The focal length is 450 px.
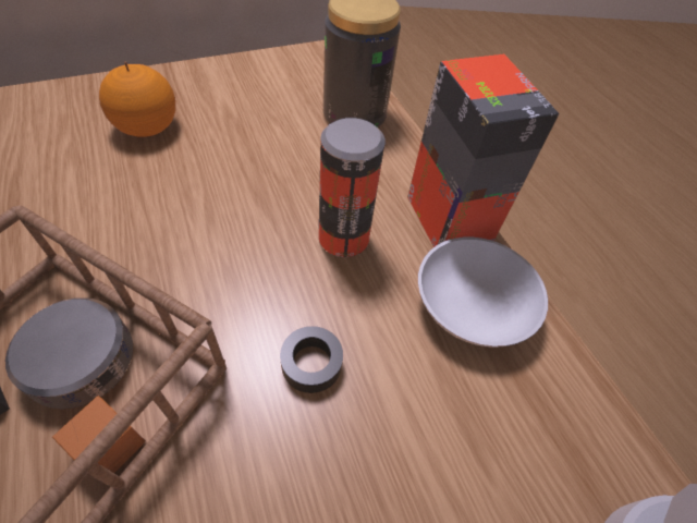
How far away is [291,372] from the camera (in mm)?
365

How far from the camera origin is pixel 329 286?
440mm

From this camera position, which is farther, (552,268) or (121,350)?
(552,268)

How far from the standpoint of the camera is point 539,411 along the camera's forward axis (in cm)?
37.9

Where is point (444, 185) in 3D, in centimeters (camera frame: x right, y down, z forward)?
(9.0, -7.1, 42.5)

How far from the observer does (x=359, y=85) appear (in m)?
0.523

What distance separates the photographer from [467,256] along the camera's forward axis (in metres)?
0.453

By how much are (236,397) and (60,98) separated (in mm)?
483

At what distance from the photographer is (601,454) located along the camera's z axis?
36.2 centimetres

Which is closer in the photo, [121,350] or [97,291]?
[121,350]

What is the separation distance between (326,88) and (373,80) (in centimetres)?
6.5

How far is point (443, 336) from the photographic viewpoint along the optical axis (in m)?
0.415

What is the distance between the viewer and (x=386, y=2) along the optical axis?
0.497m

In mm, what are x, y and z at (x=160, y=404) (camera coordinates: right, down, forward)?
(-129, 98, 309)

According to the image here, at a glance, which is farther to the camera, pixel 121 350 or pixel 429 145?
pixel 429 145

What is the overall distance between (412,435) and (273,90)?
48.5cm

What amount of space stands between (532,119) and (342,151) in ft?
0.482
